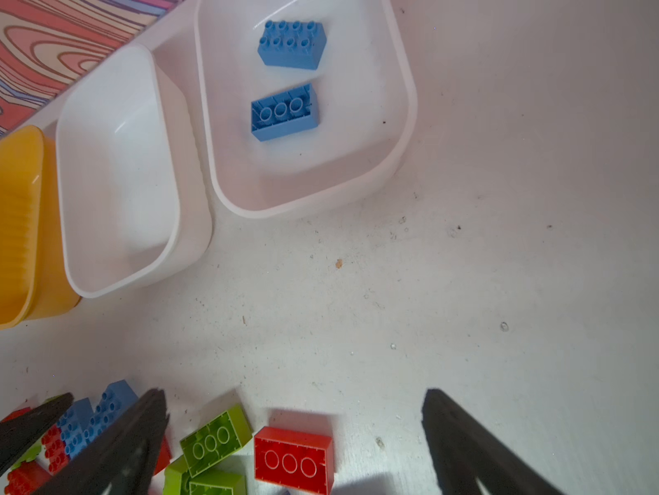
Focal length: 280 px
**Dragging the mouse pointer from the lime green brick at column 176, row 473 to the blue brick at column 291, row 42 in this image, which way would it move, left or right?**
Right

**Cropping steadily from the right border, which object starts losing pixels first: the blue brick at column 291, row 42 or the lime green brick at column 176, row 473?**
The blue brick

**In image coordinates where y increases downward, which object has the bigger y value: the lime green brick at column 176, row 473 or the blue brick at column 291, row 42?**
The lime green brick

